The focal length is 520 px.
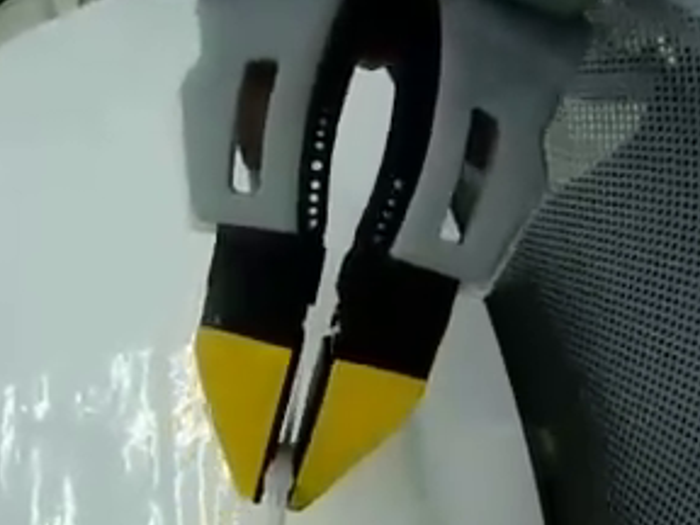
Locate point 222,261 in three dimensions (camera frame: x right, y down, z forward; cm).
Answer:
(-2.7, 0.0, 10.9)

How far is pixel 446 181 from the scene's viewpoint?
0.104 metres

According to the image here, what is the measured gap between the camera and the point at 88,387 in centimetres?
25.0

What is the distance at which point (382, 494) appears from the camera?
200 mm

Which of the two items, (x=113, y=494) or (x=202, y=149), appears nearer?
(x=202, y=149)

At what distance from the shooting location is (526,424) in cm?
22.4

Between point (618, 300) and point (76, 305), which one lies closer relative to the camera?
point (618, 300)

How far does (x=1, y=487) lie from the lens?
8.58 inches

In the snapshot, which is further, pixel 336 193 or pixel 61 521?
pixel 336 193

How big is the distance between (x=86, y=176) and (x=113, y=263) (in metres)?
0.107

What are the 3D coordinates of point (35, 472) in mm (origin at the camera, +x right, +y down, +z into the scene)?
(-168, 111, 223)

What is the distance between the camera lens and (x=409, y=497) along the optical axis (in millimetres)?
198

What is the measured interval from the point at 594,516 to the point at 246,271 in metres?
0.192

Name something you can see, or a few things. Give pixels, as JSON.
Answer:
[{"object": "clear plastic zip bag", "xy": [100, 453]}]

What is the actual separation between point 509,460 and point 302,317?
0.139 metres

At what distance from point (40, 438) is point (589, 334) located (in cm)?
28.9

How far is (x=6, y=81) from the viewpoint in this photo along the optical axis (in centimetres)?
53.1

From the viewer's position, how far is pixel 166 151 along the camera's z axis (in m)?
0.356
